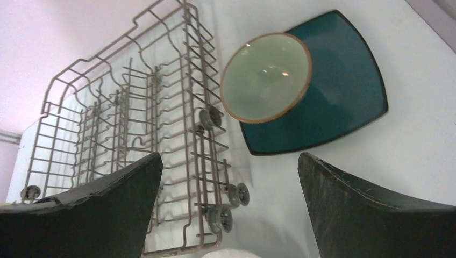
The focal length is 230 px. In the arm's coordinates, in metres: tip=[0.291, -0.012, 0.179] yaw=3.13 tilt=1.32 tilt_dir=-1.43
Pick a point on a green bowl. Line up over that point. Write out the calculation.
Green bowl: at (265, 75)
Spot straight below the gripper: (302, 189)
Gap right in the picture: about -0.021 m
Gap up in the picture: about 0.150 m
Picture right, in the arm's axes = (cos(yaw), sin(yaw)) = (cos(3.13), sin(3.13)) = (-1.000, 0.012)
Picture up, in the arm's axes = (-sin(yaw), cos(yaw)) = (-0.012, -1.000)
Move = gap right * picture right + gap up * picture up = -0.021 * (-1.000, 0.012) + 0.150 * (-0.012, -1.000) = (0.019, -0.150) m
Target = tip + move = (0.291, -0.012) + (0.019, -0.150) = (0.310, -0.162) m
Distance to move = sqrt(0.019^2 + (-0.150)^2) = 0.151 m
Lined up before the move (within 0.02 m)? 0.151 >= 0.02, so no
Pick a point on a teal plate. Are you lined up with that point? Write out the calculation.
Teal plate: at (344, 91)
Spot straight below the gripper: (302, 189)
Gap right in the picture: about 0.069 m
Gap up in the picture: about 0.108 m
Picture right, in the arm's axes = (cos(yaw), sin(yaw)) = (cos(3.13), sin(3.13)) = (-1.000, 0.012)
Picture up, in the arm's axes = (-sin(yaw), cos(yaw)) = (-0.012, -1.000)
Move = gap right * picture right + gap up * picture up = 0.069 * (-1.000, 0.012) + 0.108 * (-0.012, -1.000) = (-0.070, -0.107) m
Target = tip + move = (0.291, -0.012) + (-0.070, -0.107) = (0.221, -0.119) m
Distance to move = sqrt((-0.070)^2 + (-0.107)^2) = 0.128 m
Lined up (within 0.02 m)? 0.128 >= 0.02, so no
